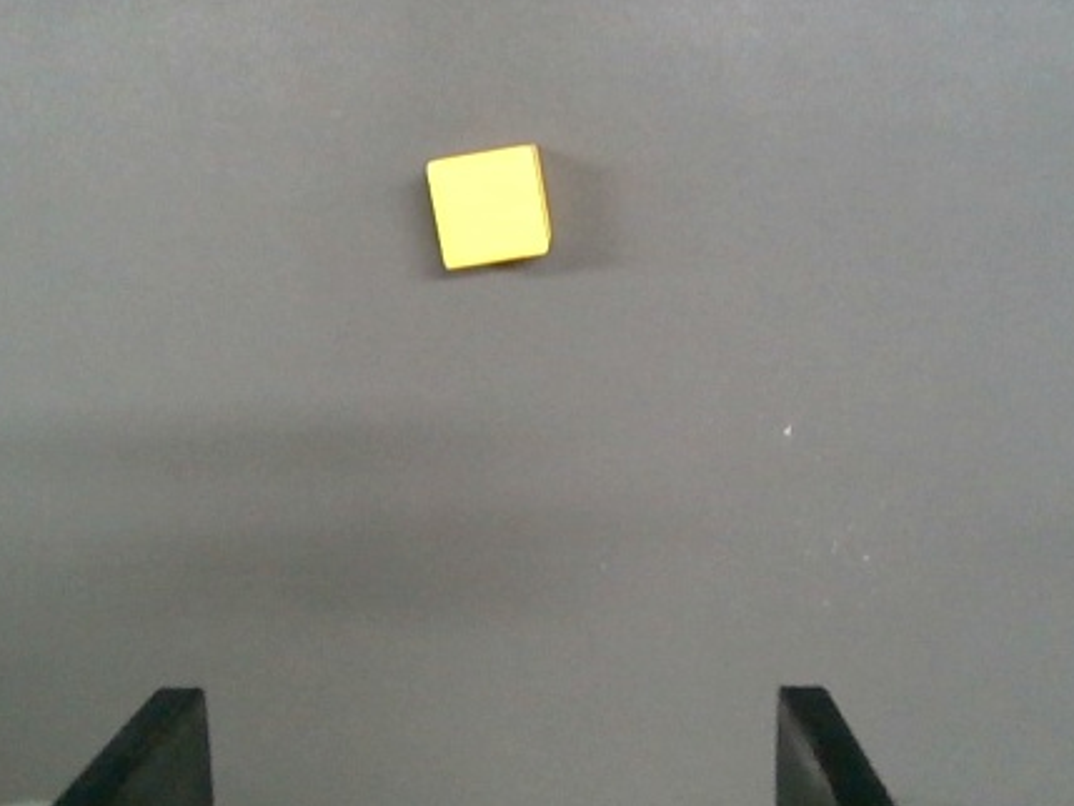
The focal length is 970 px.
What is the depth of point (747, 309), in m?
0.50
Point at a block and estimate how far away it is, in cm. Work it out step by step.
Position in the image: (489, 198)
Opposite edges: (481, 153), (499, 262)
Size in pixels = sqrt((499 - 481)^2 + (262 - 153)^2) = 110 px
Physical size ≈ 5.0 cm
Distance = focal length * physical size / size in pixels = 970 * 5.0 / 110 = 44.1 cm
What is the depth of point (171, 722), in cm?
13.7
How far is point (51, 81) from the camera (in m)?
0.48
